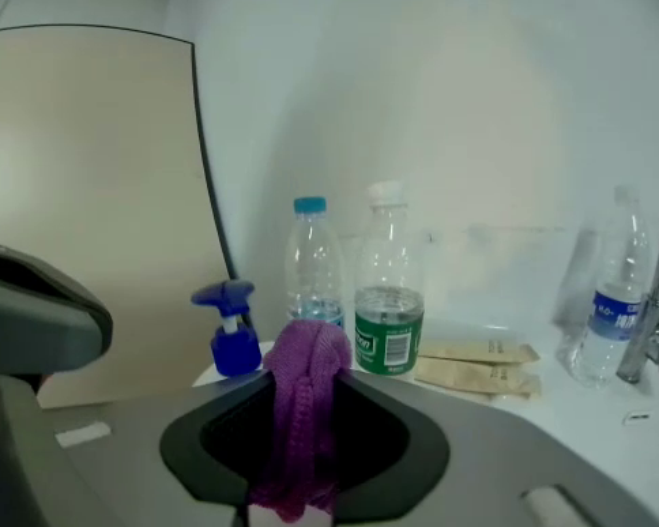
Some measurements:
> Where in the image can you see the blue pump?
(232, 330)
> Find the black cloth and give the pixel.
Black cloth not visible
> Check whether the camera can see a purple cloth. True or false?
True
